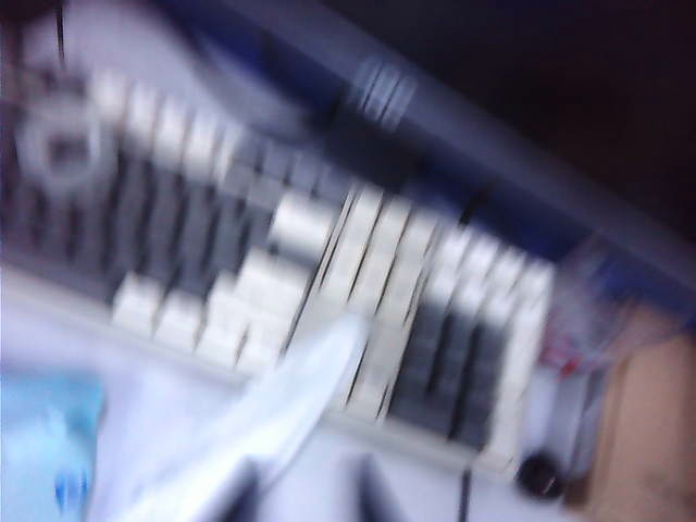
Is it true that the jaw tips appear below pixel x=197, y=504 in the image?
no
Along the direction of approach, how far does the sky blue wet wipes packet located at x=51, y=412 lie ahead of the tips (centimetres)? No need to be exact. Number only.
9
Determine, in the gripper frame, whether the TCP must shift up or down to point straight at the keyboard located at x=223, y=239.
down
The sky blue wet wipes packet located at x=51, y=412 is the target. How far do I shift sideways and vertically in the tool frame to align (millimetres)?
left 128, then down 93
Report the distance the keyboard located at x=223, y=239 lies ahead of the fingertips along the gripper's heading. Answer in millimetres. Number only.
189
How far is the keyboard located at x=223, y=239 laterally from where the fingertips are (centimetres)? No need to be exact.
left 7
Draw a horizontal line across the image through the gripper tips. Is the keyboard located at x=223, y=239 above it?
yes
